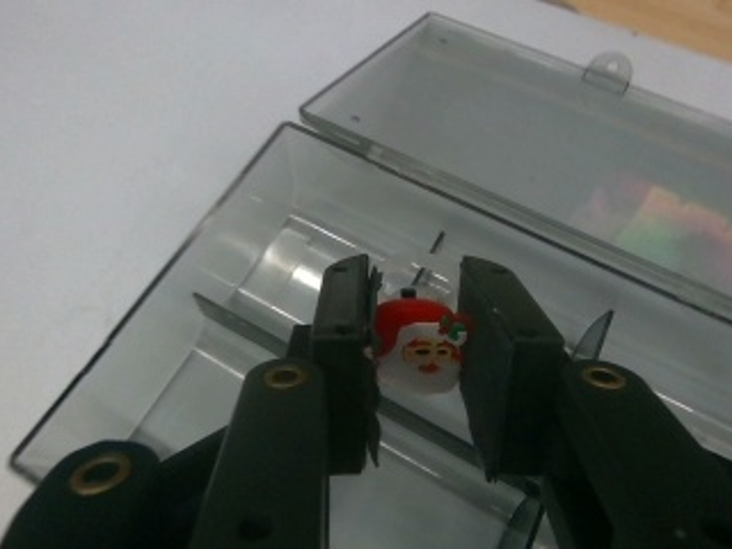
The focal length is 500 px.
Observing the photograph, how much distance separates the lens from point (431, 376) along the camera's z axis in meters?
0.091

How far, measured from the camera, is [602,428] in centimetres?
6.0

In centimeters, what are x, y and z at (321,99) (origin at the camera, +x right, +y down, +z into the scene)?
(-2.0, -8.0, 22.6)

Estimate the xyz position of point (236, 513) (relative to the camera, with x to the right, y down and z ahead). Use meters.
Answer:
(-0.012, 0.023, 0.048)

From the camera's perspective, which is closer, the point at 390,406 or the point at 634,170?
the point at 390,406

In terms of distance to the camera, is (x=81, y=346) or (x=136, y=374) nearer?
(x=136, y=374)

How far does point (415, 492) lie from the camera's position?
6.11 inches

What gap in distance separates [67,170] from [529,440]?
211mm

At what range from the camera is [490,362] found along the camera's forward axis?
0.079 meters

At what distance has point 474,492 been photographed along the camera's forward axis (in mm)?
155

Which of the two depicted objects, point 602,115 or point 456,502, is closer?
point 456,502

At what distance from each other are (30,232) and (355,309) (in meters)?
0.176

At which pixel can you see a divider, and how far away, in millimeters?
(225, 314), 169 millimeters

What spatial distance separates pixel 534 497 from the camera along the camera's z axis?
14.7 centimetres

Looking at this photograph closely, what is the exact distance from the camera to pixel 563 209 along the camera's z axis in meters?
0.202

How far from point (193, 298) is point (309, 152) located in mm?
63

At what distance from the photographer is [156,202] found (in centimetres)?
20.2

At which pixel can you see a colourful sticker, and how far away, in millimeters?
(691,234), 197 millimeters

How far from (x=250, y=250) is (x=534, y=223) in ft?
0.318
